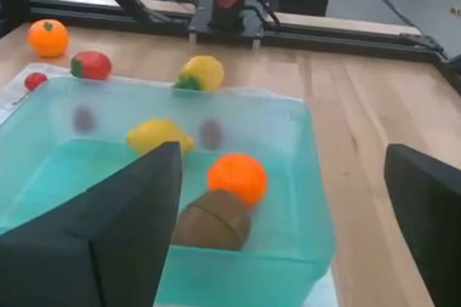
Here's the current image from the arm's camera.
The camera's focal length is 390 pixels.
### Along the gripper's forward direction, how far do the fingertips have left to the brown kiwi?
13.0cm

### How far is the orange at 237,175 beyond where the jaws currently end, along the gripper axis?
19.2cm

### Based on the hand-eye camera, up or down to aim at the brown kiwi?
down

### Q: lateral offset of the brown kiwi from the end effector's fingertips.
left by 2.9cm

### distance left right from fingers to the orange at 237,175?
left by 1.5cm

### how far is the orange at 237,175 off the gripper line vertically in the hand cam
down by 11.5cm

